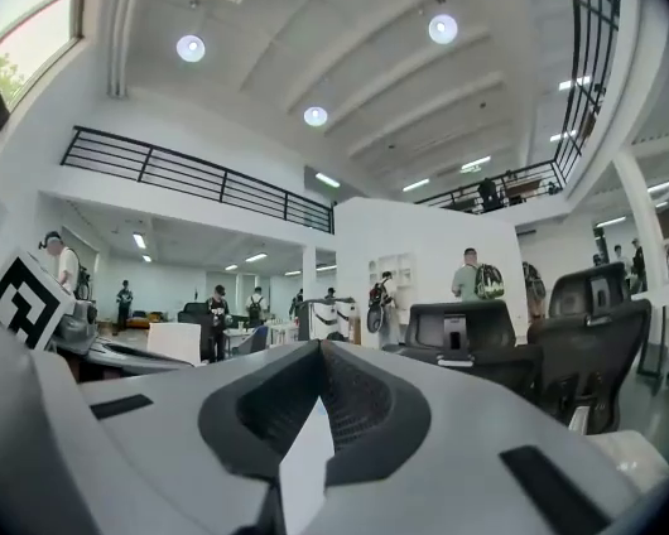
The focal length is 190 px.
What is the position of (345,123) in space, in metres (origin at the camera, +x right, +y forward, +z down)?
(0.341, 4.416, -3.981)

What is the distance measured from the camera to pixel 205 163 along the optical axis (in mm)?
2822

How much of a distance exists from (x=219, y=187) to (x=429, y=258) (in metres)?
4.150

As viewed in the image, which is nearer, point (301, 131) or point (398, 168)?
point (301, 131)

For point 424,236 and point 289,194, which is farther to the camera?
point 289,194

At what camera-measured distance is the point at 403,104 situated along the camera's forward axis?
12.238 feet

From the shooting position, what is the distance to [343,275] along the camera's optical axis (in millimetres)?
4385

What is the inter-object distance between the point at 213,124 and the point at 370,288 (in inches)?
188.94

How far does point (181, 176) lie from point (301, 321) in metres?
3.520

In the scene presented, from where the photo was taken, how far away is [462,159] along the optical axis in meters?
5.108

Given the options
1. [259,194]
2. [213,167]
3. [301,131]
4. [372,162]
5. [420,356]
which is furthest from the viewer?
[372,162]

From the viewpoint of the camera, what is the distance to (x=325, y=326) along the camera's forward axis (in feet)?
11.345

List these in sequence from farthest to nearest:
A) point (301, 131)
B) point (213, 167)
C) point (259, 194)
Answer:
point (301, 131) > point (259, 194) > point (213, 167)

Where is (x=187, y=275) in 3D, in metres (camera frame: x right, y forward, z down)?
(-4.824, 5.303, 0.357)

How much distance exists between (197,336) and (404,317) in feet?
10.266

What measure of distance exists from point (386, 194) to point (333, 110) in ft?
11.850

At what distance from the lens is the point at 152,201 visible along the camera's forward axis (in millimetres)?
2164

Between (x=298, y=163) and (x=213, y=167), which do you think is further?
(x=298, y=163)

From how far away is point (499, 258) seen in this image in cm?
250.9

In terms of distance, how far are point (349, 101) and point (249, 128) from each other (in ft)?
8.429

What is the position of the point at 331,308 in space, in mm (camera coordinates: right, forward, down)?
(-56, 3565, 775)

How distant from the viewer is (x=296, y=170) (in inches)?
172.19

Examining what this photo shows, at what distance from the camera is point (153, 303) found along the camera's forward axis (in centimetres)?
454.5
